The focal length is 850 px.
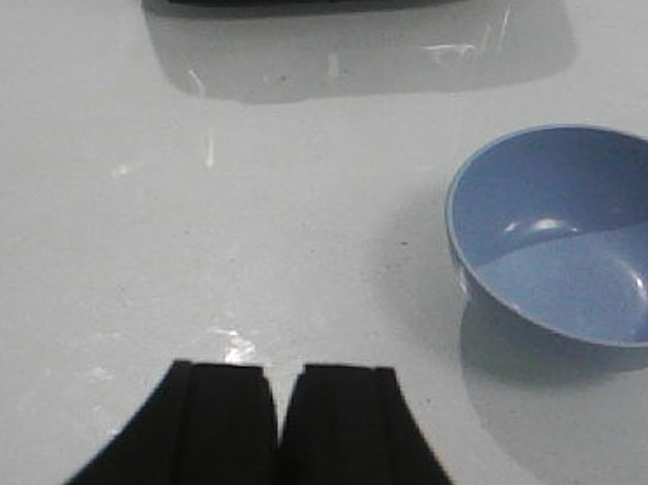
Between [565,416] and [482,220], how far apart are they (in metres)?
0.10

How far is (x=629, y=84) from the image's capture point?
0.55m

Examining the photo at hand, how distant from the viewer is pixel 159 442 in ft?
0.31

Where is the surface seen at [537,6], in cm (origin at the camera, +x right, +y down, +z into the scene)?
(14.8, -16.5, 60.5)

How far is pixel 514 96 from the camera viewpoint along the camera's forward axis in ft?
1.77

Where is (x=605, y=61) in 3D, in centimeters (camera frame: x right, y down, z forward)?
(18.1, -11.7, 56.4)

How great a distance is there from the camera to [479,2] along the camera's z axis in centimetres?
60.8

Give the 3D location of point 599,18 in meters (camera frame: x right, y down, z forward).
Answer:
(0.188, -0.153, 0.595)

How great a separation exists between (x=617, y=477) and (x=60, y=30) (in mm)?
448

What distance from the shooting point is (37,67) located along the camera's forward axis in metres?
0.56

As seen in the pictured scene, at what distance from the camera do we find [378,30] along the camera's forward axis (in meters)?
0.59

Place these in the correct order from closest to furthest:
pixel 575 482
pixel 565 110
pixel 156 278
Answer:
pixel 575 482, pixel 156 278, pixel 565 110

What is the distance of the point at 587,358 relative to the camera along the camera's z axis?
36.7 centimetres

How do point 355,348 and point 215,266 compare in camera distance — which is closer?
point 355,348

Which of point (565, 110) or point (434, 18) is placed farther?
point (434, 18)

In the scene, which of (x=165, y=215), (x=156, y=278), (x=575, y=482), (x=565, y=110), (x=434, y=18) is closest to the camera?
(x=575, y=482)

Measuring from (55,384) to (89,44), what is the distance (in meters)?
0.27

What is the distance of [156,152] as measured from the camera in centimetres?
50.6

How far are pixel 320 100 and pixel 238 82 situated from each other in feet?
0.18

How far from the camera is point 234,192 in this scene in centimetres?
48.5

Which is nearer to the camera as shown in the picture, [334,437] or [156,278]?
[334,437]

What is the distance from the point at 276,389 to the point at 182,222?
0.390ft

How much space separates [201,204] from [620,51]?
0.973 feet
